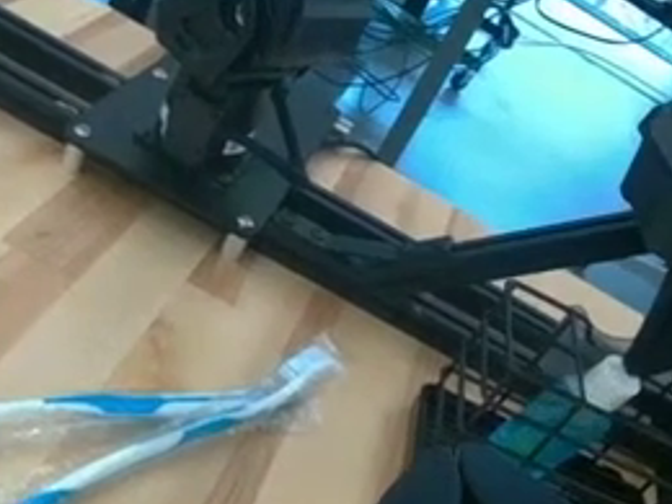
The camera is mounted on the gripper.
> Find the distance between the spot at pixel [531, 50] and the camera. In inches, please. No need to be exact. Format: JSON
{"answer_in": 156}
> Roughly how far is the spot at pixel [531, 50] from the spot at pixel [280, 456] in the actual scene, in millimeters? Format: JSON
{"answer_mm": 3813}
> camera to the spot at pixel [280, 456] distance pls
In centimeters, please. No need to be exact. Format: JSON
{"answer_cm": 41}
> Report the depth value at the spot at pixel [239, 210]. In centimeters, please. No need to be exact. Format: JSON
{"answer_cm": 51}
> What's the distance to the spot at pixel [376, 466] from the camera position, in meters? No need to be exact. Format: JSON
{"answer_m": 0.43}
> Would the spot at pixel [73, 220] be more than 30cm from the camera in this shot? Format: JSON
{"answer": true}
